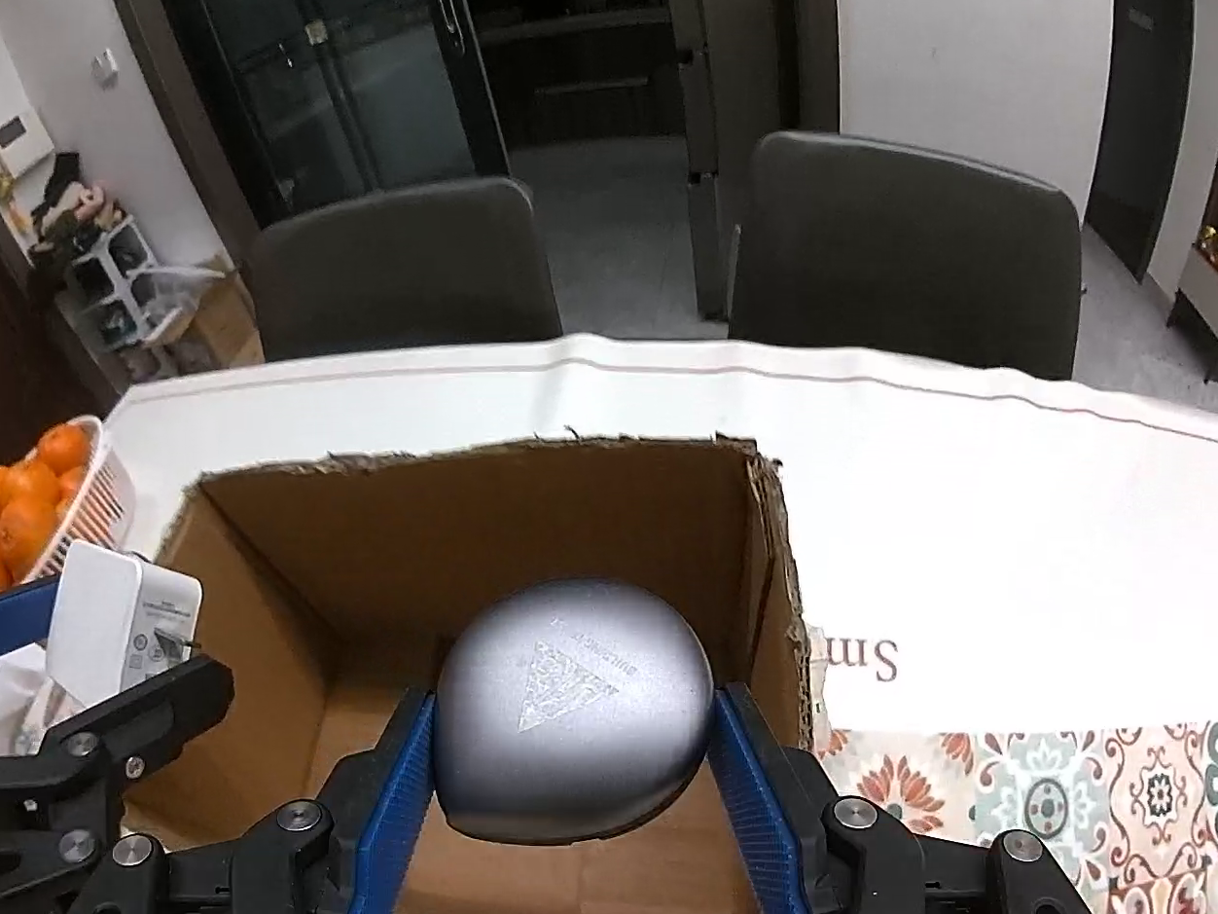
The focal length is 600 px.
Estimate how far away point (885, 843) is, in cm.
6.5
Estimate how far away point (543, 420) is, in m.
0.427
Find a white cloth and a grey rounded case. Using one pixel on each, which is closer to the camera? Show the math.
White cloth: pixel (954, 497), depth ~ 32.6 cm
Grey rounded case: pixel (575, 712), depth ~ 10.2 cm
Comparison: 10.2 < 32.6
Closer to the camera: grey rounded case
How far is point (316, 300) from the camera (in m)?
0.570
